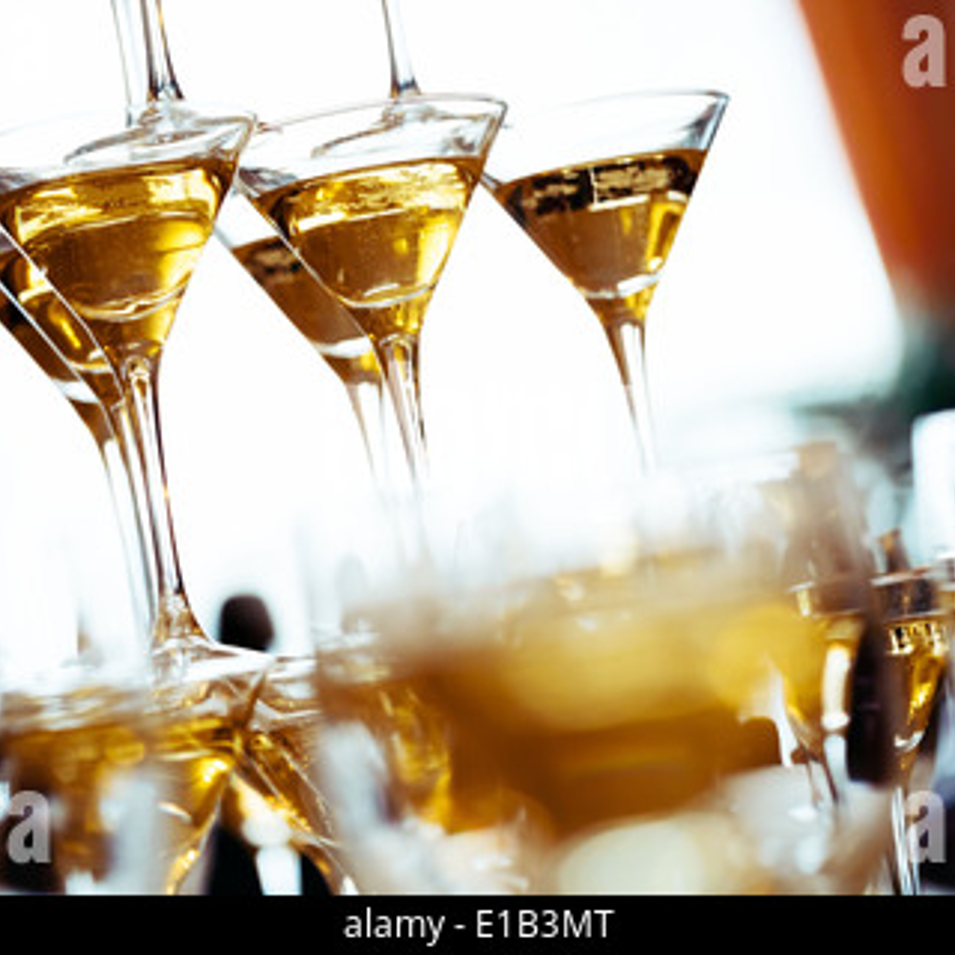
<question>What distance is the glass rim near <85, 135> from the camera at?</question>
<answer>approximately 92.5 centimeters</answer>
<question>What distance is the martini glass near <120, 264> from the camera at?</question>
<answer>approximately 94.3 centimeters</answer>
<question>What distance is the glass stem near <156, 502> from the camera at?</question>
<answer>approximately 95.3 centimeters</answer>
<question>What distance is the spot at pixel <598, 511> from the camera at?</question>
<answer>approximately 63.8 centimeters</answer>
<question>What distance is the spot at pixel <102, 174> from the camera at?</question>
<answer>approximately 92.7 centimeters</answer>
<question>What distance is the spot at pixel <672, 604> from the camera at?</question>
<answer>approximately 63.4 centimeters</answer>
